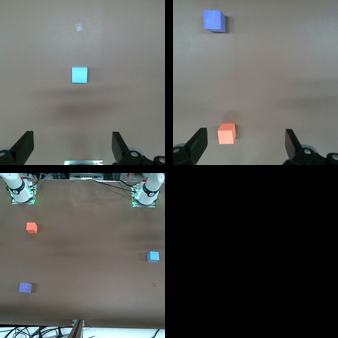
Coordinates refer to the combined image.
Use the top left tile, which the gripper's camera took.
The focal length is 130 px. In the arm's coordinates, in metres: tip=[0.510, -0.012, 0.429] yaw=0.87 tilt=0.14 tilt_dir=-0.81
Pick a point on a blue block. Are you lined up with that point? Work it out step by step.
Blue block: pixel (79, 74)
Going straight down, the gripper lands at: (80, 78)
Offset right in the image ≈ -0.002 m
Offset up in the image ≈ 0.015 m
Image right, in the arm's axes = (cos(yaw), sin(yaw)) = (cos(0.87), sin(0.87)) = (0.645, 0.764)
Image up, in the arm's axes = (-sin(yaw), cos(yaw)) = (-0.764, 0.645)
Move = offset right · image right + offset up · image up = -0.002 · (0.645, 0.764) + 0.015 · (-0.764, 0.645) = (-0.013, 0.008) m
New position = tip + move = (0.510, -0.012) + (-0.013, 0.008) = (0.497, -0.004) m
Distance to move = √((-0.013)² + 0.008²) = 0.015 m
Lined up (within 0.02 m)? 0.015 < 0.02, so yes
